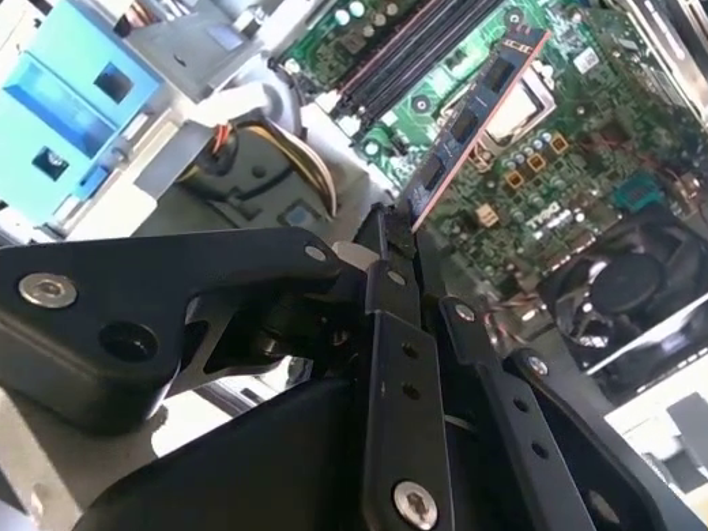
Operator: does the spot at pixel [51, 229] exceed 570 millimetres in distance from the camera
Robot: No.
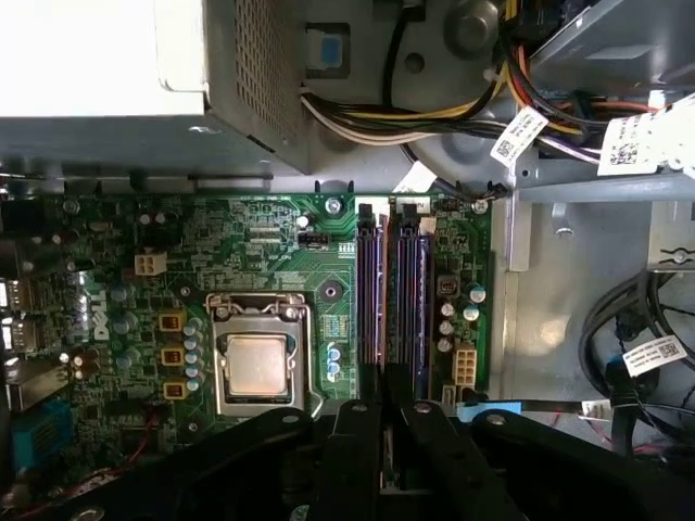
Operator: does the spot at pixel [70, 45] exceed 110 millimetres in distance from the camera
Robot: No.
